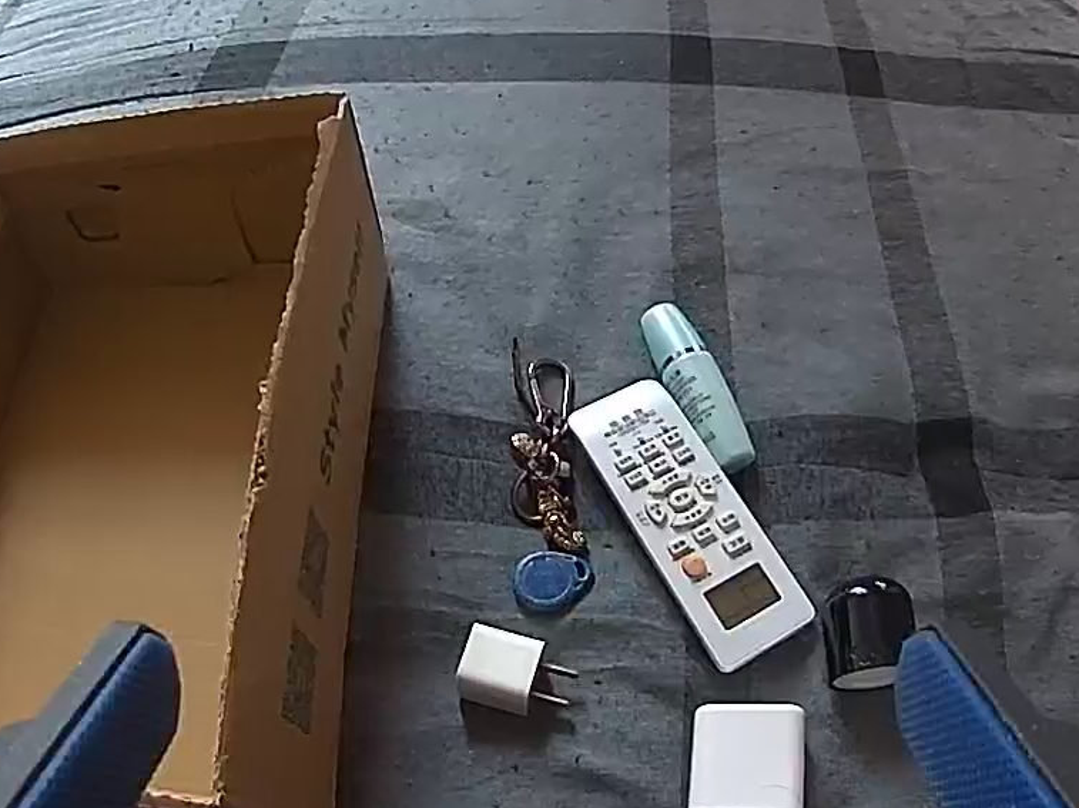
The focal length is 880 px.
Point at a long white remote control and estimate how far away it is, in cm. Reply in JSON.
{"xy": [714, 555], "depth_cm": 34.9}
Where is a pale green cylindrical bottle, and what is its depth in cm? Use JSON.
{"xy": [683, 361], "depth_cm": 39.3}
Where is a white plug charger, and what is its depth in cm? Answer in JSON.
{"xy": [746, 760], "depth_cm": 29.2}
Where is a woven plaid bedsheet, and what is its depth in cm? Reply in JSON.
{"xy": [754, 53], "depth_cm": 54.7}
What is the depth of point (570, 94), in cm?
52.5
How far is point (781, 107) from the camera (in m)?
0.516
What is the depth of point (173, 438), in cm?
39.7
